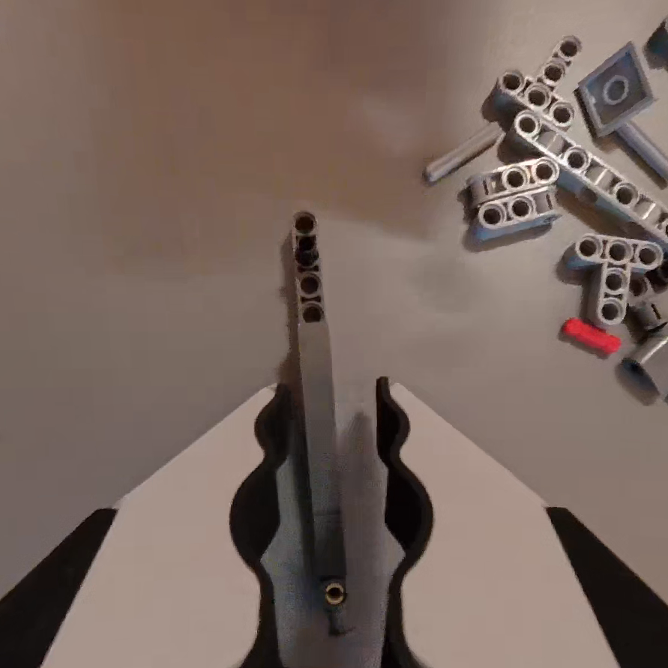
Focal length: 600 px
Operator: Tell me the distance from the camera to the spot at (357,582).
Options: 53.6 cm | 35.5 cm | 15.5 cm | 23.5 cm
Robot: 15.5 cm
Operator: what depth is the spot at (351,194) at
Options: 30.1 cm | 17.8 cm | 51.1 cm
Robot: 17.8 cm
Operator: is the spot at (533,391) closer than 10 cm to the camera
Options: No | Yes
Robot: No
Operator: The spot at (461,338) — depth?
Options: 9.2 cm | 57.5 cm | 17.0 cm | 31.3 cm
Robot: 17.0 cm
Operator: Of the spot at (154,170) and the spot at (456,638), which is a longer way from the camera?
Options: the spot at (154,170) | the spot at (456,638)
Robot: the spot at (154,170)
